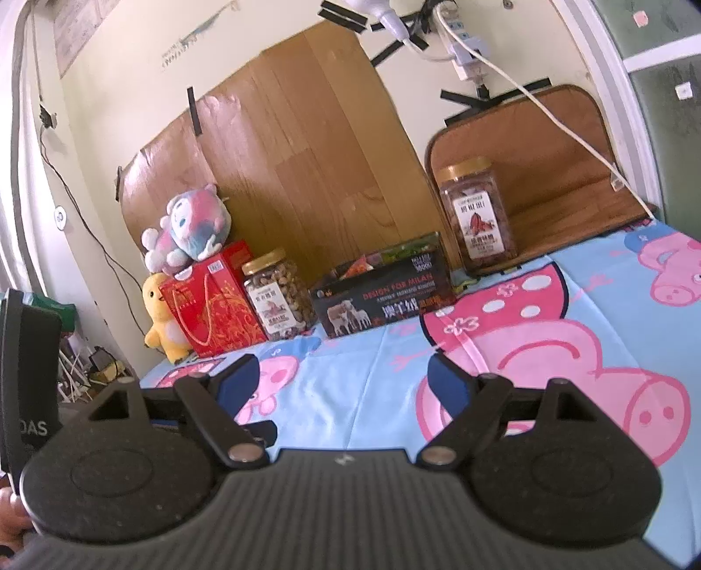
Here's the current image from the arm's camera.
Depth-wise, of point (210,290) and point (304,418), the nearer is point (304,418).
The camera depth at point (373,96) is 52 centimeters.
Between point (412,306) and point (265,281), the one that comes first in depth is point (412,306).
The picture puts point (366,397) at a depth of 31 centimeters.
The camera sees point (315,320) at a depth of 61 centimeters.
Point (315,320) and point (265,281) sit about 12 centimeters from each other.
